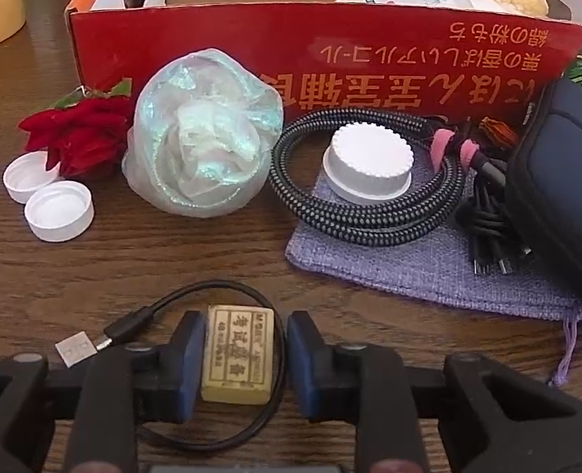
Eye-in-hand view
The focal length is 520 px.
Does point column 546, row 405 sit beyond the 200 mm mark from the camera?
[A] Yes
[B] No
-> B
Give the depth of the small block seen at column 238, row 353 relative to the camera.
[A] 82 mm
[B] 146 mm
[C] 260 mm
[D] 466 mm
-> B
What's the camera's distance to point column 127, row 302?
[A] 98 mm
[B] 183 mm
-> B
So how far away from us is point column 69, row 309 in this picture?
[A] 179 mm
[B] 269 mm
-> A
Which of point column 326, row 246 or point column 328, row 70 is the shorter distance from the camera?
[A] point column 326, row 246
[B] point column 328, row 70
-> A
Measure the straight-line distance from the small block seen at column 238, row 353 to point column 87, row 144.
[A] 256 mm
[B] 118 mm
[C] 556 mm
-> B
How far off is point column 328, row 70 from point column 127, row 302?
[A] 254 mm
[B] 142 mm
[C] 79 mm
-> B
